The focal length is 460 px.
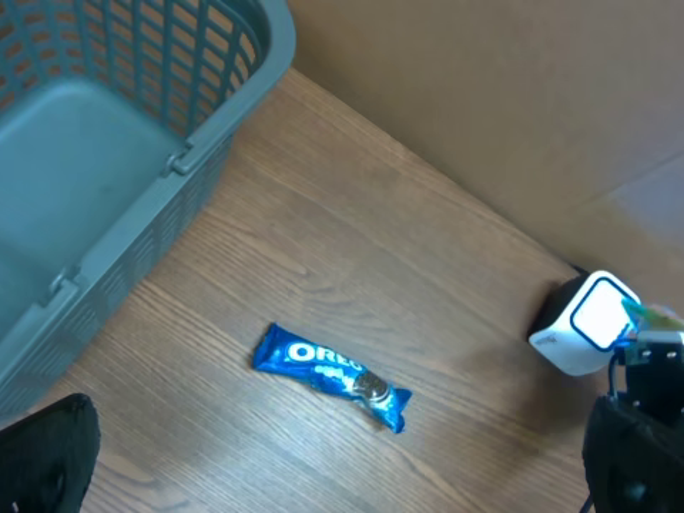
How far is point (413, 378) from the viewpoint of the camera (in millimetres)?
586

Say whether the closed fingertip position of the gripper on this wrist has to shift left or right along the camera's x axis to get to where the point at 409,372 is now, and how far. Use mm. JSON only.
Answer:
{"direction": "right", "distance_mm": 88}

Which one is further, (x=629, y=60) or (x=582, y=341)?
(x=582, y=341)

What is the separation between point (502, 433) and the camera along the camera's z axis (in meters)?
0.600

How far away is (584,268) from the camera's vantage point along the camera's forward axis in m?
0.718

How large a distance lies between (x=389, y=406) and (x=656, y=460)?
47.2 centimetres

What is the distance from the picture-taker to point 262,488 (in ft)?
1.622

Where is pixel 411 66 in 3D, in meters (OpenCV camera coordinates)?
(0.089, -0.246, 0.600)

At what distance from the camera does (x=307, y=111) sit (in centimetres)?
66.3

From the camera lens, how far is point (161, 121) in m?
0.557

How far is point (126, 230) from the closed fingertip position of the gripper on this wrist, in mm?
231

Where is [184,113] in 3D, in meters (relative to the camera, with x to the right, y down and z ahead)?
(-0.177, -0.161, 0.518)

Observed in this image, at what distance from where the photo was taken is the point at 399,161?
0.685 metres

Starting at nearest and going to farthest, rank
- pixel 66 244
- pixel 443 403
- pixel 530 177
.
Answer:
pixel 66 244 → pixel 443 403 → pixel 530 177

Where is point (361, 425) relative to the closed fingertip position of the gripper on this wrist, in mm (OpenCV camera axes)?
(25, 166, 452)

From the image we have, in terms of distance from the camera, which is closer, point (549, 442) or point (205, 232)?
point (205, 232)

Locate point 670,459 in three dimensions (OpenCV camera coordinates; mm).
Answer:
(49, 31, 69)

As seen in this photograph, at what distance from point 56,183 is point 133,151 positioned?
0.092 meters

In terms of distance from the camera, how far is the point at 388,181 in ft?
2.192

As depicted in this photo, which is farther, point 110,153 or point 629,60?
point 110,153

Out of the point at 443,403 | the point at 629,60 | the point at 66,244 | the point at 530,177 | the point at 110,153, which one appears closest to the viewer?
the point at 629,60

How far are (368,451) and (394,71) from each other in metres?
0.484

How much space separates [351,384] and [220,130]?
322mm

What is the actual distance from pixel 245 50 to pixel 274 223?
0.243 m

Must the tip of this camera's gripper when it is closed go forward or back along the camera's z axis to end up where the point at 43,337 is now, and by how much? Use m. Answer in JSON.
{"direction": "forward", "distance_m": 0.151}

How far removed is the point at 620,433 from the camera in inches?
3.10

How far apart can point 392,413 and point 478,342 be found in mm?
179
